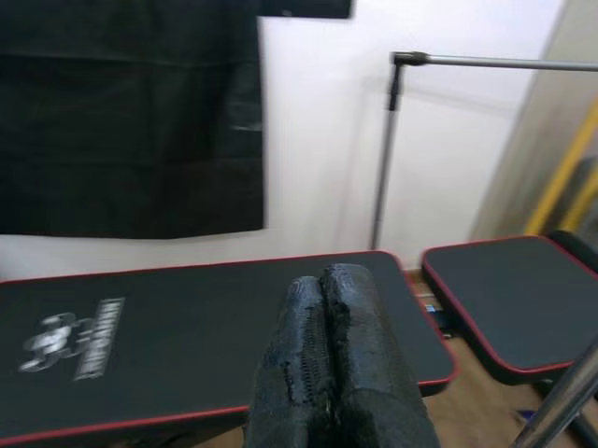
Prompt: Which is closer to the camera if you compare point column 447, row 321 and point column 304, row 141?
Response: point column 447, row 321

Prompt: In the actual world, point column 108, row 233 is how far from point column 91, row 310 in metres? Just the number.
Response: 0.301

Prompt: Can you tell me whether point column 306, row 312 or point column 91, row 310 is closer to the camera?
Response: point column 306, row 312

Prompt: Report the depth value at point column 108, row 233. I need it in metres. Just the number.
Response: 0.866

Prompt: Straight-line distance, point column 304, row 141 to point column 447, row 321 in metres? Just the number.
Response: 0.509

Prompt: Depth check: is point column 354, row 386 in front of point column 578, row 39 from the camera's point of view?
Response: yes

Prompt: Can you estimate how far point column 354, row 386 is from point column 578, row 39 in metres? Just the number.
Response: 1.261

